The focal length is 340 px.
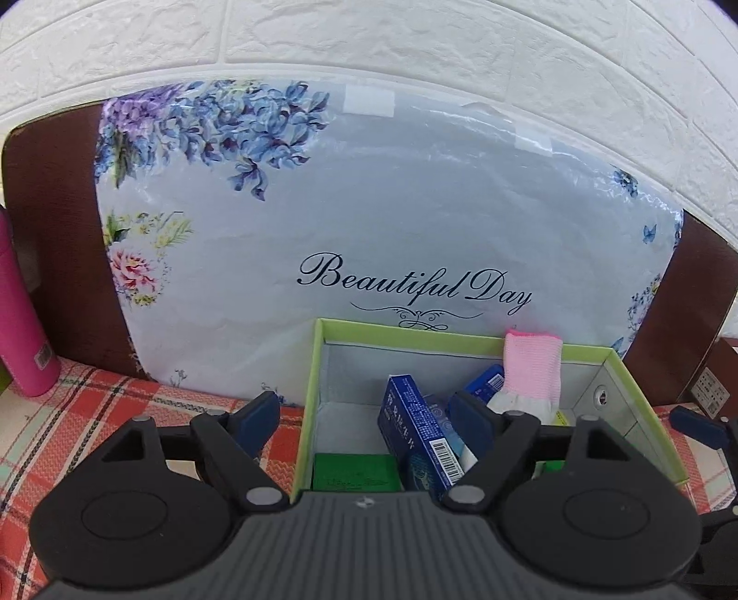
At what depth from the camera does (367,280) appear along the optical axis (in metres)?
0.23

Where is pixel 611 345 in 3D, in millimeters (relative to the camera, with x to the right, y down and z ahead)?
(243, 32, 272)

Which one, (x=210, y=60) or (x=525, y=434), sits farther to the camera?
(x=210, y=60)

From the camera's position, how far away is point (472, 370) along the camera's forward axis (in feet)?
0.89

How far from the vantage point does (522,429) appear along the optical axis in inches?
3.50

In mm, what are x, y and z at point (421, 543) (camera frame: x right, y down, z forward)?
(10, 39, 47)

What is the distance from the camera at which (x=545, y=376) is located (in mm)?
234

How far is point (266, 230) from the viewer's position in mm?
209

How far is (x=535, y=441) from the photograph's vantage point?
8.5cm

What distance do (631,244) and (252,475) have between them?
303mm

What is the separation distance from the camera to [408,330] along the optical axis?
25.3 centimetres

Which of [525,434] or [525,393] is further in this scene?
[525,393]

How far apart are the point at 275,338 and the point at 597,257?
26.4cm

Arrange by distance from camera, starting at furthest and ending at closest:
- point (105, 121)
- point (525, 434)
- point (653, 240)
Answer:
point (653, 240)
point (105, 121)
point (525, 434)

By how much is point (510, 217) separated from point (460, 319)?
0.09 metres

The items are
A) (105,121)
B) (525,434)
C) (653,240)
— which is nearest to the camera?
(525,434)

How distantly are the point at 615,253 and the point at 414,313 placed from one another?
0.18 meters

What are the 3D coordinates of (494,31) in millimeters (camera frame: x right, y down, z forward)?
(87, -188, 158)

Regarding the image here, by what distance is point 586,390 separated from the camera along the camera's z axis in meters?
0.29

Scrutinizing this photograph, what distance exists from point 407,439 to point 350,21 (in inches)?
11.16

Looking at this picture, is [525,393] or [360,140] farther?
[525,393]

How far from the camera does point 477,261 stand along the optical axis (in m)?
0.23

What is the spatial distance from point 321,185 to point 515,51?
167 mm
